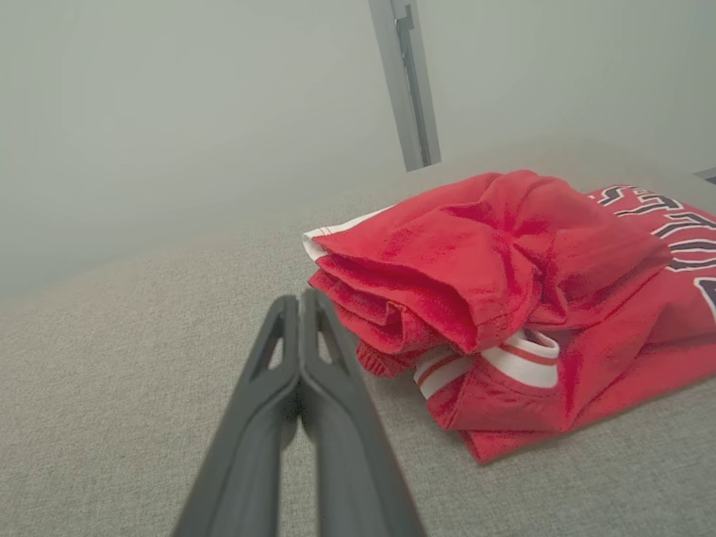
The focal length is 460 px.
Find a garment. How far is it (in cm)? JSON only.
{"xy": [541, 304], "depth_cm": 22.7}
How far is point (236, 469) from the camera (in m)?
0.07
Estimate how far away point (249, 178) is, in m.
0.83
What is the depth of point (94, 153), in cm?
81.4
